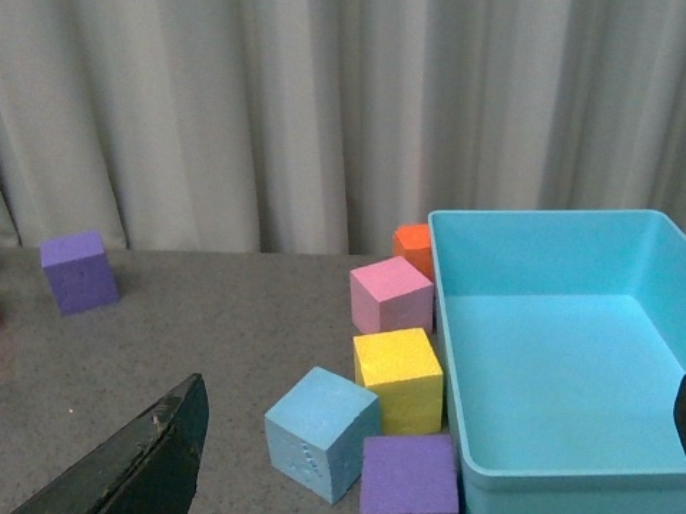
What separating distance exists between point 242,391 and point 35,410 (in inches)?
6.96

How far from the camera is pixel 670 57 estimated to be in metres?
0.57

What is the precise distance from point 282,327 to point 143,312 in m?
0.16

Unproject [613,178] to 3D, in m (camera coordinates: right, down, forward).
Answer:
(0.327, -0.095, 0.666)

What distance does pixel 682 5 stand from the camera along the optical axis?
0.54 metres

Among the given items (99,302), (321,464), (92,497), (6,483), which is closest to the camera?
(92,497)

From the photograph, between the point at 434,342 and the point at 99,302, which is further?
the point at 99,302

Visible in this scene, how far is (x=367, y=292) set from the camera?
0.53 metres

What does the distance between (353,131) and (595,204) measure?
0.32 m

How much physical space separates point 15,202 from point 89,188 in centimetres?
11.5

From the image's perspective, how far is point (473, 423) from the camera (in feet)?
1.51

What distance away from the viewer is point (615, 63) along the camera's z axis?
61.7 centimetres

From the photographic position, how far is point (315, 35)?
1.928 ft

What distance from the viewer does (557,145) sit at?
64.4 cm

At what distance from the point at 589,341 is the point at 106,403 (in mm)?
450

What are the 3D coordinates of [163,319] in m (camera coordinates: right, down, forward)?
(-0.187, 0.066, 0.612)

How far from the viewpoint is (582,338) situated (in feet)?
1.79

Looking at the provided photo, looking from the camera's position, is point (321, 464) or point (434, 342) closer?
point (321, 464)

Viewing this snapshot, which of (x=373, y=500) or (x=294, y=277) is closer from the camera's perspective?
(x=373, y=500)

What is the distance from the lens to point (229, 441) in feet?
1.52

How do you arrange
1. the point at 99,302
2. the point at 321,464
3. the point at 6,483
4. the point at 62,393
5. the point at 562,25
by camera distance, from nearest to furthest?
the point at 321,464, the point at 6,483, the point at 62,393, the point at 562,25, the point at 99,302

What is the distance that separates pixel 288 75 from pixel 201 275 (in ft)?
0.83

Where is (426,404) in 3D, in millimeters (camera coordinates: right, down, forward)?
(65, 116, 442)
